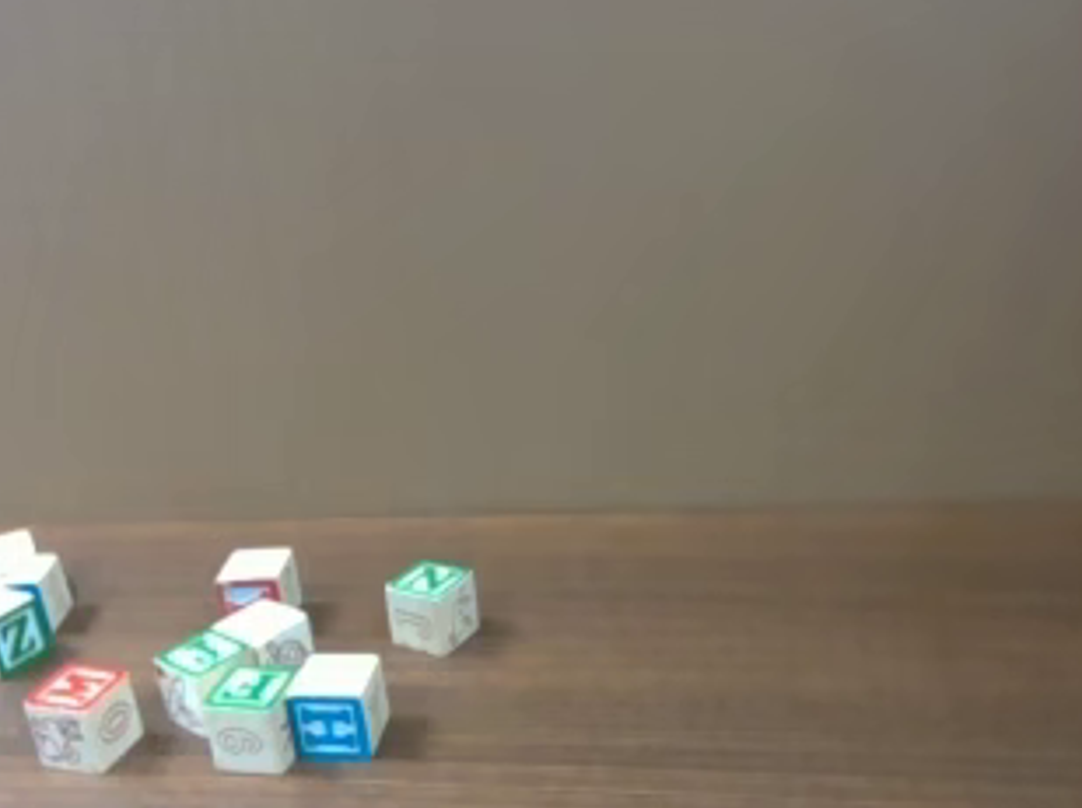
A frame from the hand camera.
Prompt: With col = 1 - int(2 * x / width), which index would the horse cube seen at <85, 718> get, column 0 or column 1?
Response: Column 1

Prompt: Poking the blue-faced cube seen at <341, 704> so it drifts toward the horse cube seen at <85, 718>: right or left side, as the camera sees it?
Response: Right

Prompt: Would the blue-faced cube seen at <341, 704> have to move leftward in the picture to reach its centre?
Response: No

